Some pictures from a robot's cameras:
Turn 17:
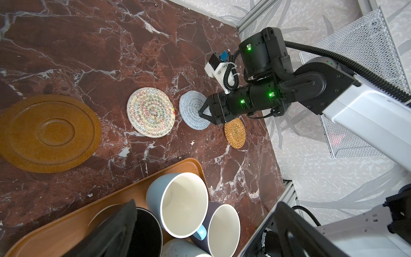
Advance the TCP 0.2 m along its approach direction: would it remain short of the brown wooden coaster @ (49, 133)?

Nope

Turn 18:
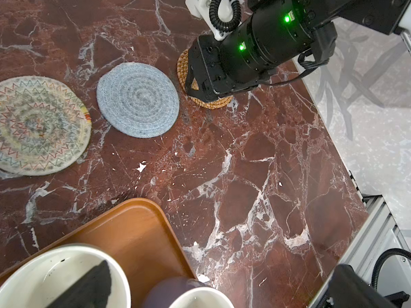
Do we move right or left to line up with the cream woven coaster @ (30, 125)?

Left

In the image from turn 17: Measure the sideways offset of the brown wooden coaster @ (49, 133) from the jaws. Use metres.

Left: 0.22 m

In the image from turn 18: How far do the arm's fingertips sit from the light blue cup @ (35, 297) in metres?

0.22 m

